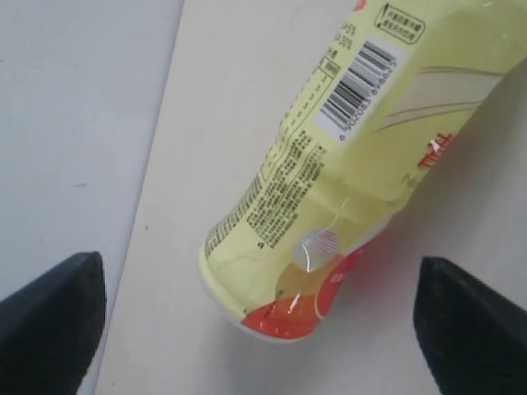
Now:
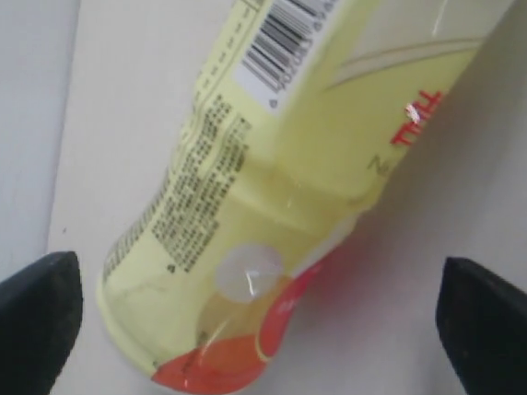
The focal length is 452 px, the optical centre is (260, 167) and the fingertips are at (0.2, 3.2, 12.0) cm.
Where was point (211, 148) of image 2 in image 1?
[295, 164]
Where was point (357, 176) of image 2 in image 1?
[394, 187]
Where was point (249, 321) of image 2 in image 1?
[311, 286]
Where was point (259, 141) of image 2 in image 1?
[331, 161]
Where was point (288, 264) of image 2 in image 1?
[343, 246]
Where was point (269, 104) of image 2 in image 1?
[339, 138]
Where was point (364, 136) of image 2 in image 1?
[400, 160]
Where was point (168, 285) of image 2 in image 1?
[257, 257]
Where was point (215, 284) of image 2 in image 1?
[291, 257]
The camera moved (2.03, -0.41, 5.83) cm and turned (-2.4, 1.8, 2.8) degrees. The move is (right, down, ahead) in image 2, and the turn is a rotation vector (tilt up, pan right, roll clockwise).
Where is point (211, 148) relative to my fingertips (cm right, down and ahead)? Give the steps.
Same point in image 1: (295, 164)
Lens distortion: small
With the camera's turn undone = (295, 164) rotated by (2.4, -1.8, -2.8) degrees = (280, 144)
Shift in x = 280 - 211 = 69 px
Pixels from centre = 280 - 260 = 20 px
Depth = (focal length · move right - pixels from centre · move ahead) / shift = (452 · 2.03 - 20 · 5.83) / 69 = (917.56 - 116.6) / 69 = 800.96 / 69 = 11.6 cm
Right of the camera = (x - centre x) · depth / focal length = (211 - 260) · 11.6 / 452 = -1.3 cm
Down from the camera = (y - centre y) · depth / focal length = (148 - 167) · 11.6 / 452 = -0.5 cm
From the fingertips = (right, down, depth) - fingertips = (-1.3, -0.5, 11.6) - (0.2, 3.2, 12.0) = (-1.5, -3.7, -0.4) cm
Between the fingers? no
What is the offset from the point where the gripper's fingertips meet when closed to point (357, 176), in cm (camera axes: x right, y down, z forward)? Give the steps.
Same point in image 1: (394, 187)
Lens distortion: small
With the camera's turn undone = (394, 187) rotated by (2.4, -1.8, -2.8) degrees = (379, 162)
Shift in x = 379 - 357 = 22 px
Pixels from centre = 379 - 260 = 119 px
Depth = (focal length · move right - pixels from centre · move ahead) / shift = (452 · 2.03 - 119 · 5.83) / 22 = (917.56 - 693.77) / 22 = 223.79 / 22 = 10.2 cm
Right of the camera = (x - centre x) · depth / focal length = (357 - 260) · 10.2 / 452 = 2.2 cm
Down from the camera = (y - centre y) · depth / focal length = (176 - 167) · 10.2 / 452 = 0.2 cm
From the fingertips = (right, down, depth) - fingertips = (2.2, 0.2, 10.2) - (0.2, 3.2, 12.0) = (2.0, -3.0, -1.8) cm
Between the fingers? no
